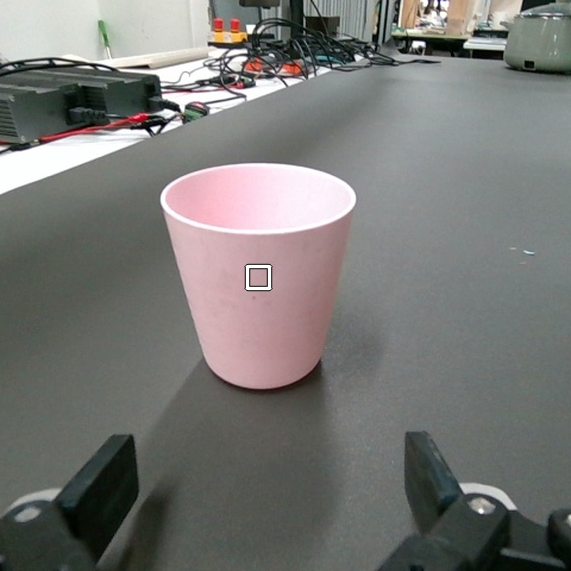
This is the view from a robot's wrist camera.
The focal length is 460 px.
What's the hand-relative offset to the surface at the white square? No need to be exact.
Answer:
1 cm to the left, 7 cm up and 0 cm forward
